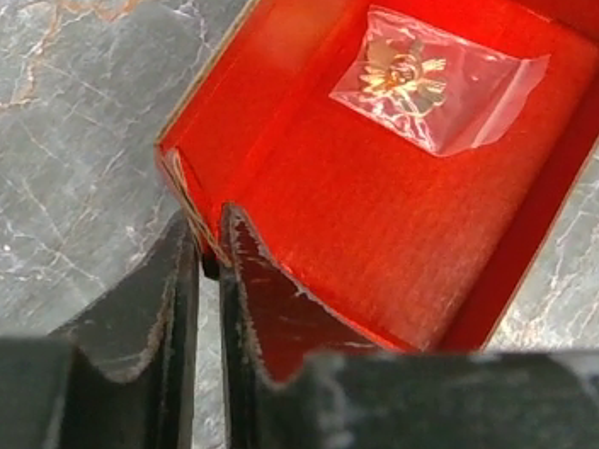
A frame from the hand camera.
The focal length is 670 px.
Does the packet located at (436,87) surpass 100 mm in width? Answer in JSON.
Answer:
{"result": false}
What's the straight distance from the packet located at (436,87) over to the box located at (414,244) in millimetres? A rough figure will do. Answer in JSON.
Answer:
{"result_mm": 51}
